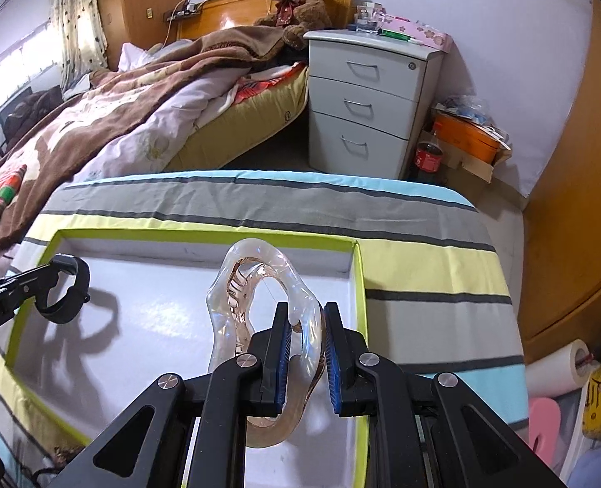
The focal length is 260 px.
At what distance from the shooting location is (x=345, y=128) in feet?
2.675

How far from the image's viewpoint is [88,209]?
22.4cm

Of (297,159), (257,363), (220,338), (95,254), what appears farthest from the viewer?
(297,159)

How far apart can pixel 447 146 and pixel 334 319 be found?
95.4cm

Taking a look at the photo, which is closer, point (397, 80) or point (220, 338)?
point (220, 338)

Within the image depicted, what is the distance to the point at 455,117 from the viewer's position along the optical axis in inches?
30.28

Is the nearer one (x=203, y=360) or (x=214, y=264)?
(x=203, y=360)

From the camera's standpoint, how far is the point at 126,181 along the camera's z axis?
0.249m

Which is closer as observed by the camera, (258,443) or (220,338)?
(258,443)

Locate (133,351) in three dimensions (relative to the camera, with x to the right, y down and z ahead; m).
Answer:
(-0.112, 0.071, 0.134)

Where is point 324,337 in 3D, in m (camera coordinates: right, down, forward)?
(0.009, 0.035, 0.091)

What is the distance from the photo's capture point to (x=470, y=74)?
0.709 metres

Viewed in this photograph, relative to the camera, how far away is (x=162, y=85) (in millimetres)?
639

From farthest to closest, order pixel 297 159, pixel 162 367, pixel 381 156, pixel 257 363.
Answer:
pixel 297 159, pixel 381 156, pixel 162 367, pixel 257 363

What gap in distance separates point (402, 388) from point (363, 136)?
2.841 feet

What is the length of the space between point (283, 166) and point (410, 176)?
508mm

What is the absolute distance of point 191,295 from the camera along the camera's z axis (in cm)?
16.1

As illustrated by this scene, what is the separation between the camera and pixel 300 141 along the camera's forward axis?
1050mm

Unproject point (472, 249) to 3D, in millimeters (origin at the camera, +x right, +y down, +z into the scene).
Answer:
(148, 4, 185)

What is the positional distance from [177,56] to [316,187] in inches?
45.13

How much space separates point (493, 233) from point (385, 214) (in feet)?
3.086

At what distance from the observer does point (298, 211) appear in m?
0.210
